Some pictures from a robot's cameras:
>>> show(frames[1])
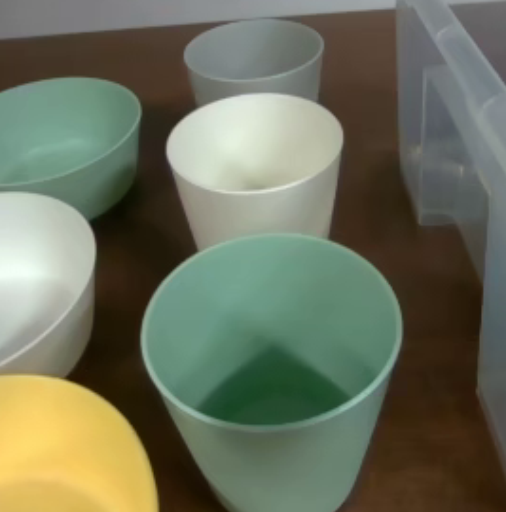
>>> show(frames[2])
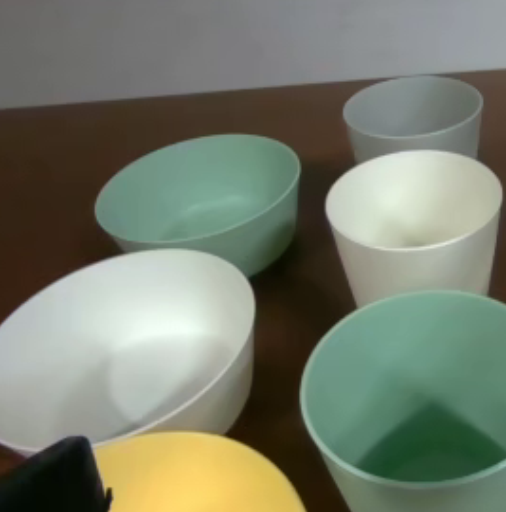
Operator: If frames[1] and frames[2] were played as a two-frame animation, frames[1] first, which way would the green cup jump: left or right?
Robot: right
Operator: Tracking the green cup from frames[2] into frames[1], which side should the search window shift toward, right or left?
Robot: left
